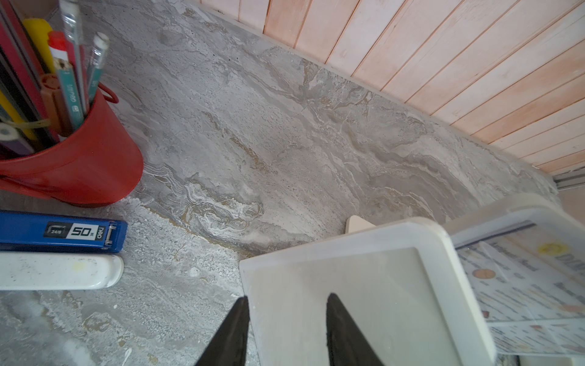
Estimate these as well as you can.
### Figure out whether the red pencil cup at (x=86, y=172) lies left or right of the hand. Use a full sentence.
Compared with the jaws, the red pencil cup at (x=86, y=172) is off to the left.

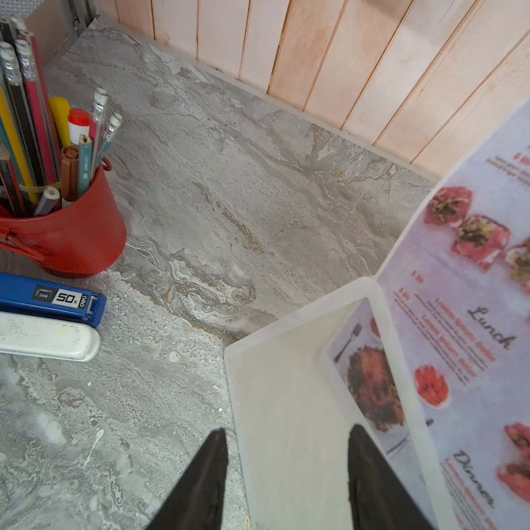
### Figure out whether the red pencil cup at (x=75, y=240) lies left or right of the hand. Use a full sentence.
Compared with the jaws, the red pencil cup at (x=75, y=240) is off to the left.

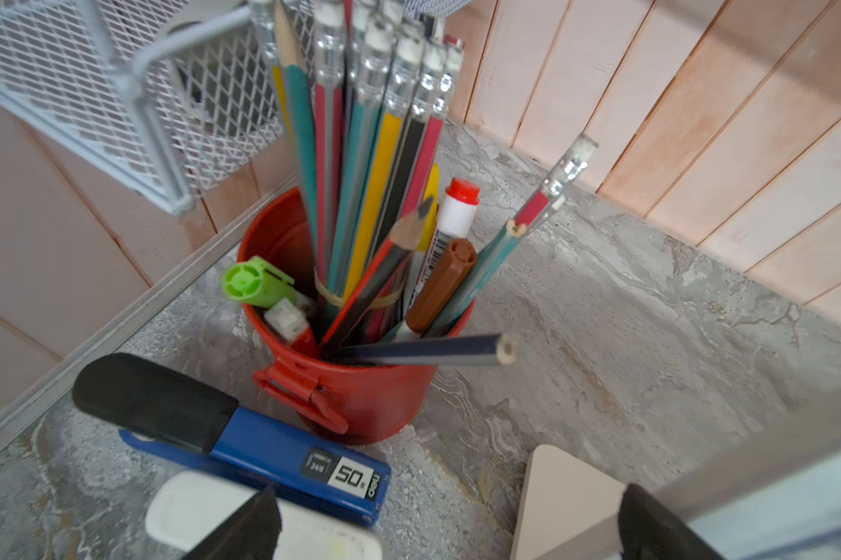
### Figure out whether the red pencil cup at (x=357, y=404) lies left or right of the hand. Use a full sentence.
Compared with the jaws, the red pencil cup at (x=357, y=404) is off to the left.

